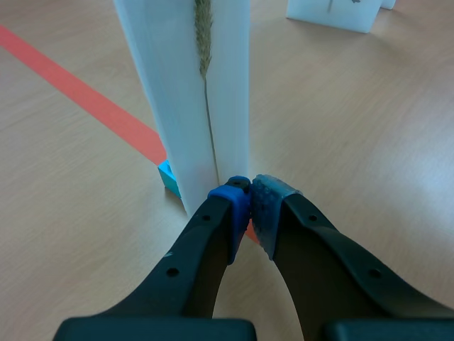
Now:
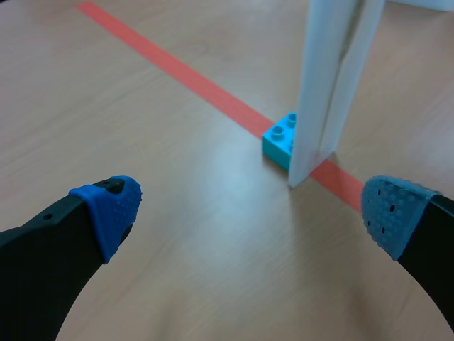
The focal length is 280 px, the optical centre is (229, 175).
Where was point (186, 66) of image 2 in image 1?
[93, 90]
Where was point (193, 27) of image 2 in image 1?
[108, 48]
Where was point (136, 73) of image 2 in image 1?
[34, 98]
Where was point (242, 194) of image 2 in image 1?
[136, 238]
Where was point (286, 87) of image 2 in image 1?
hidden
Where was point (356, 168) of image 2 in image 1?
hidden
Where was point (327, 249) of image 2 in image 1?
[232, 302]
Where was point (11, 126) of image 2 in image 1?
out of view
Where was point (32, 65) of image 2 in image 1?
out of view
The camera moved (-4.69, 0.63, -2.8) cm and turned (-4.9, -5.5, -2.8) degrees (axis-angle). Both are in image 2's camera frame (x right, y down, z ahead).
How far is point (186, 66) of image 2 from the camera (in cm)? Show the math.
Match in image 1: (93, 90)
Lens distortion: small
Without the rotation = (93, 90) rotated by (4.9, 5.5, 2.8) degrees = (126, 61)
Disparity in x = 126 - 186 = -60 px
Pixels from centre = 126 - 229 = -103 px
Depth = (focal length * move right - pixels from centre * move ahead) / disparity = (280 * (-4.69) - (-103) * (-2.8)) / (-60) = (-1313.2 - 288.4) / (-60) = -1601.6 / (-60) = 26.7 cm
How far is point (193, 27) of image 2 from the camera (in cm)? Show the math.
Match in image 1: (108, 48)
Lens distortion: small
Without the rotation = (108, 48) rotated by (4.9, 5.5, 2.8) degrees = (141, 18)
Disparity in x = 141 - 193 = -52 px
Pixels from centre = 141 - 229 = -88 px
Depth = (focal length * move right - pixels from centre * move ahead) / disparity = (280 * (-4.69) - (-88) * (-2.8)) / (-52) = (-1313.2 - 246.4) / (-52) = -1559.6 / (-52) = 30.0 cm
